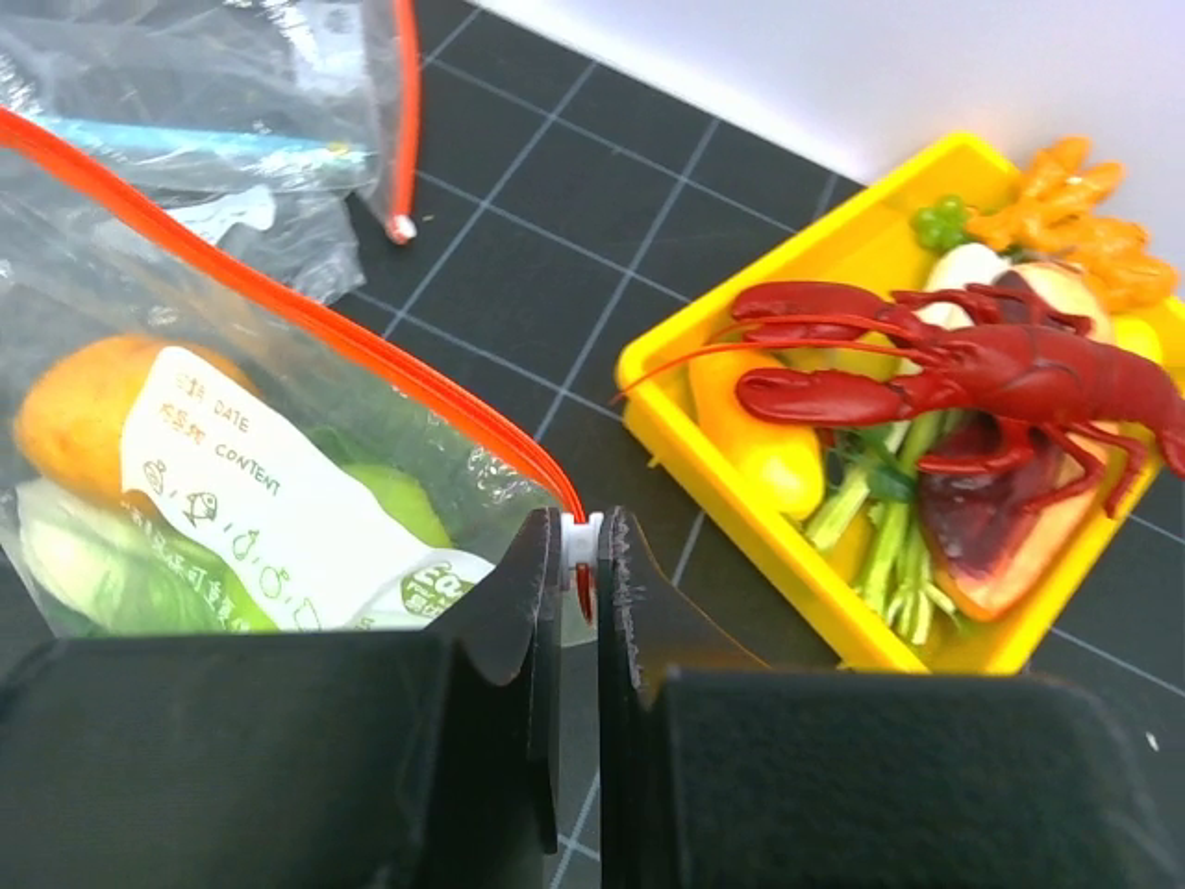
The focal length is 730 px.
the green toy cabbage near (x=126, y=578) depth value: 23 cm
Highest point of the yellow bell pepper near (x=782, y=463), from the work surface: 6 cm
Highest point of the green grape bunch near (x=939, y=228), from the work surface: 3 cm
